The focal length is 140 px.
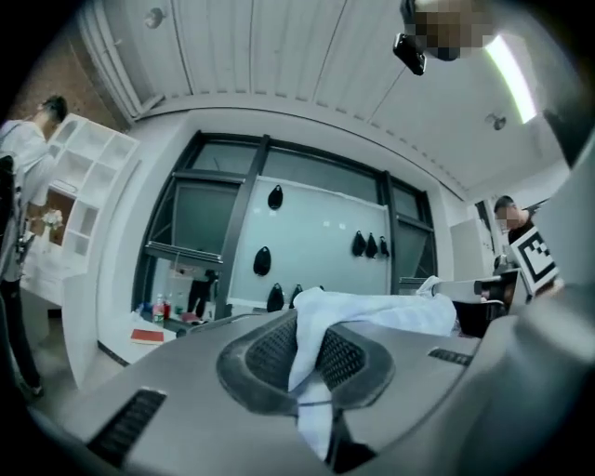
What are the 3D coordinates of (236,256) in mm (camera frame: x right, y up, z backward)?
(-546, -167, -1169)

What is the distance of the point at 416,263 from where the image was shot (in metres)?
1.599

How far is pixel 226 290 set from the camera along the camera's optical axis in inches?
39.83

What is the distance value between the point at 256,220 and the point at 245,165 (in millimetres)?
747

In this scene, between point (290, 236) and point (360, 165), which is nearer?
point (290, 236)

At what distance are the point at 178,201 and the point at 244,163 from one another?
0.882m

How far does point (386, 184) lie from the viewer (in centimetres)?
165.9

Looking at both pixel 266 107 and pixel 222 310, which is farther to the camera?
pixel 266 107

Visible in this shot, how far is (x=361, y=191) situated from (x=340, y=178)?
0.315m

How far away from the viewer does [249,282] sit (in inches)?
45.13

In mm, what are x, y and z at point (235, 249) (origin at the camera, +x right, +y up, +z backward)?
(-522, -104, -1101)

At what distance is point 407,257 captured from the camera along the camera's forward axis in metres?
1.564

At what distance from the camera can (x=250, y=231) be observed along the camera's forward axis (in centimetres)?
125.7

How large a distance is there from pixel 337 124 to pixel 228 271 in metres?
1.860

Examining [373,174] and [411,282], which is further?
[373,174]

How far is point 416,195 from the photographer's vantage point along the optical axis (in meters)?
1.922

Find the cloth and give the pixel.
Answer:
[321,325]

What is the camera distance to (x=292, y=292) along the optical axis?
1193mm
